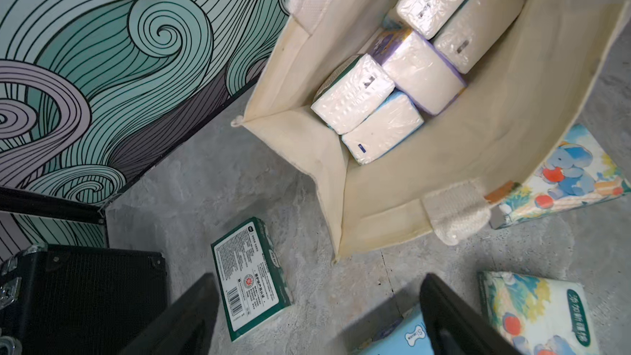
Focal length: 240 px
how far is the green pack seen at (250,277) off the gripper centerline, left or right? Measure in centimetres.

left 10.3

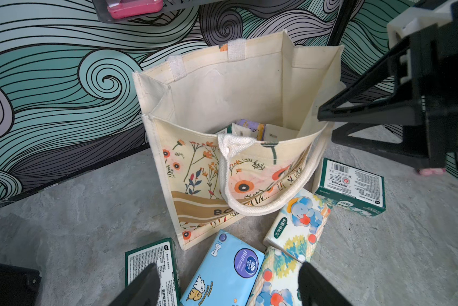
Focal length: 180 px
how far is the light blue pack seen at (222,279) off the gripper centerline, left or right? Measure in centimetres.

left 1.0

